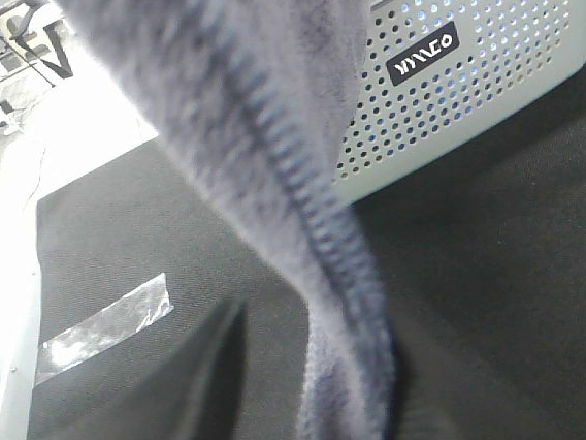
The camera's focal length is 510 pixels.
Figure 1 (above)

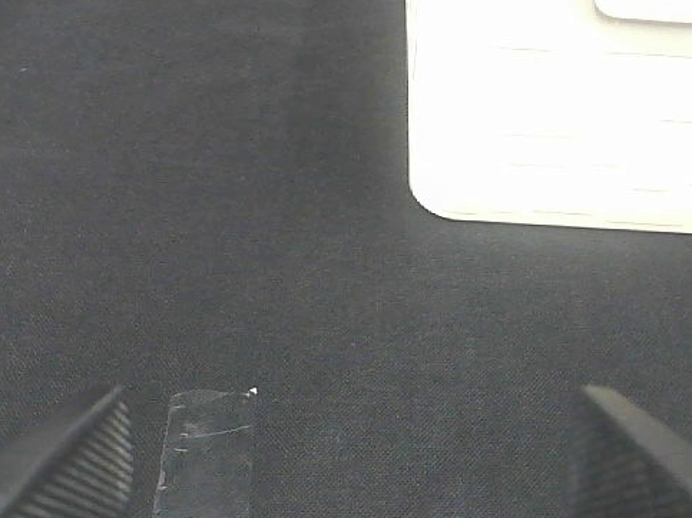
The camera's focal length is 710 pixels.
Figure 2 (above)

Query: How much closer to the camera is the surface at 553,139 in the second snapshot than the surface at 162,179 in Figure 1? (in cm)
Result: 17.1 cm.
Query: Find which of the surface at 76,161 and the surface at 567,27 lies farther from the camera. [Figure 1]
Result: The surface at 76,161.
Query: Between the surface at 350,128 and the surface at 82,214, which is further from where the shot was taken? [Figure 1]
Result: The surface at 82,214.
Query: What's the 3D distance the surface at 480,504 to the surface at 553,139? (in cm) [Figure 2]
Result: 20.5 cm.
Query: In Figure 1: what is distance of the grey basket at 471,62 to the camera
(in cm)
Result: 36.8 cm.
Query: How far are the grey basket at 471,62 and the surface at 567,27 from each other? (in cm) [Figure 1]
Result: 8.5 cm.
